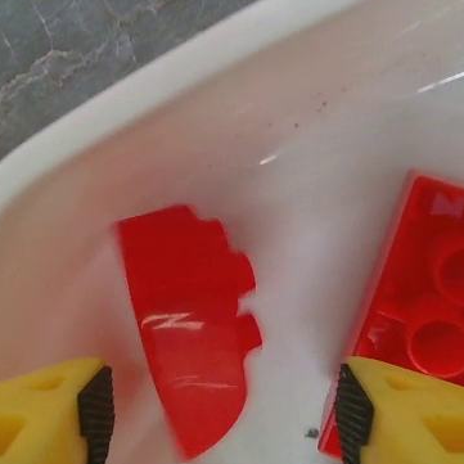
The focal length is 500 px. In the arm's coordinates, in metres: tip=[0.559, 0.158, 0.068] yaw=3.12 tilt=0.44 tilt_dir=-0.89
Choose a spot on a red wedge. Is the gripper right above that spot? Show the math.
Red wedge: pixel (193, 330)
Where the gripper would land: (240, 353)
Error right in the image ≈ -0.009 m
Error up in the image ≈ 0.006 m
Image right, in the arm's axes = (cos(yaw), sin(yaw)) = (cos(3.12), sin(3.12)) = (-1.000, 0.022)
Image up, in the arm's axes = (-sin(yaw), cos(yaw)) = (-0.022, -1.000)
Move = error right × image right + error up × image up = -0.009 × (-1.000, 0.022) + 0.006 × (-0.022, -1.000) = (0.009, -0.006) m
New position = tip + move = (0.559, 0.158) + (0.009, -0.006) = (0.568, 0.152) m
Length of the move = √(0.009² + (-0.006)²) = 0.011 m
Lined up (within 0.02 m)? 0.011 < 0.02, so yes
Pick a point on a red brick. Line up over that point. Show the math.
Red brick: pixel (463, 298)
Where the gripper would land: (240, 353)
Error right in the image ≈ 0.044 m
Error up in the image ≈ 0.013 m
Image right, in the arm's axes = (cos(yaw), sin(yaw)) = (cos(3.12), sin(3.12)) = (-1.000, 0.022)
Image up, in the arm's axes = (-sin(yaw), cos(yaw)) = (-0.022, -1.000)
Move = error right × image right + error up × image up = 0.044 × (-1.000, 0.022) + 0.013 × (-0.022, -1.000) = (-0.044, -0.012) m
New position = tip + move = (0.559, 0.158) + (-0.044, -0.012) = (0.515, 0.146) m
Length of the move = √((-0.044)² + (-0.012)²) = 0.046 m
Lined up before moving (within 0.02 m)? 0.046 ≥ 0.02, so no
